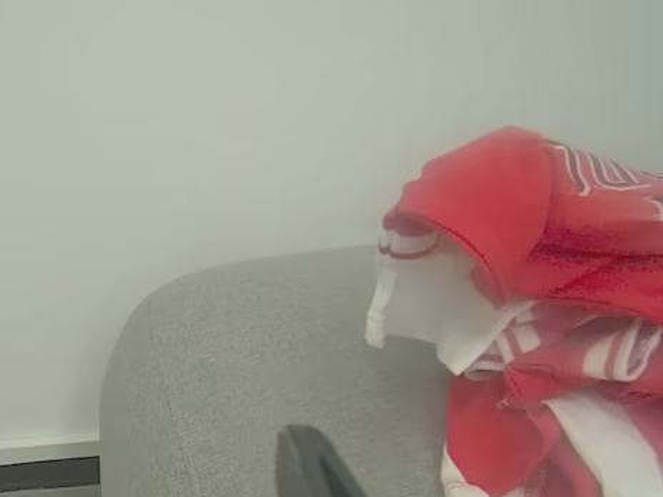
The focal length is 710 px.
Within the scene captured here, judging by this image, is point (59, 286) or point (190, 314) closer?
point (190, 314)

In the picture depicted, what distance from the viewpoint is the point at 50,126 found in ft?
1.974

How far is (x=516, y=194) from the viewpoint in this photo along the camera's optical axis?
0.283 meters

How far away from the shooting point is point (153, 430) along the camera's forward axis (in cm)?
38.5

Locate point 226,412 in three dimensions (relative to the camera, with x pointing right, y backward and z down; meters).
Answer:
(-0.054, -0.368, 0.085)

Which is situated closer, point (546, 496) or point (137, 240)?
point (546, 496)

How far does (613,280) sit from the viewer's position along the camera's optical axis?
0.952 ft

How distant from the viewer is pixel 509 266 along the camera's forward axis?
10.87 inches

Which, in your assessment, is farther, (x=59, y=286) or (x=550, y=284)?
(x=59, y=286)

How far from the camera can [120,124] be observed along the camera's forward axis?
0.624 metres

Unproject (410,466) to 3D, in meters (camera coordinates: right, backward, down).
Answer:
(0.035, -0.321, 0.096)

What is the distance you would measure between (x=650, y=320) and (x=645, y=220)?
0.114 ft

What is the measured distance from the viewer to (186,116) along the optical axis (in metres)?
0.642

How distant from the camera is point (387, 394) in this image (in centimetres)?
36.8

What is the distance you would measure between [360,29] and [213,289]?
27.9 cm

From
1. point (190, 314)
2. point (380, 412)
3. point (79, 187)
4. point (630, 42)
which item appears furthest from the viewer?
point (630, 42)

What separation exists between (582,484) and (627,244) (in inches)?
3.44

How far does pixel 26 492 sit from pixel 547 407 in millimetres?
644

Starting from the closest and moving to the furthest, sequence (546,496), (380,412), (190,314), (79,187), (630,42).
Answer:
1. (546,496)
2. (380,412)
3. (190,314)
4. (79,187)
5. (630,42)

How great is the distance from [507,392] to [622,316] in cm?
4.9

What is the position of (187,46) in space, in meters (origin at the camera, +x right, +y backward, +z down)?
(-0.121, -0.617, -0.168)

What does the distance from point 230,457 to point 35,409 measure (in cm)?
47.1

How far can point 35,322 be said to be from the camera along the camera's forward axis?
2.206ft
